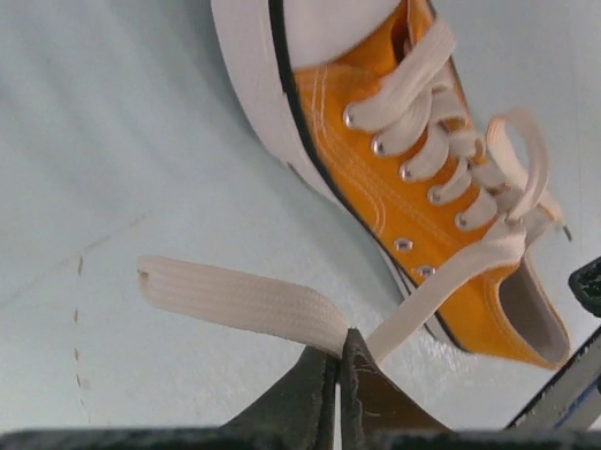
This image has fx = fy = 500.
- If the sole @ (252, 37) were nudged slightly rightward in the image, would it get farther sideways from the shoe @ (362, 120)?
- No.
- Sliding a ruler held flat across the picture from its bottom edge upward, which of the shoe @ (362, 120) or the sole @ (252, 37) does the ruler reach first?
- The shoe.
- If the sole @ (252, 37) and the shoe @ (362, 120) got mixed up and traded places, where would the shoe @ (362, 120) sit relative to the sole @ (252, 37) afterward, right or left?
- Left.
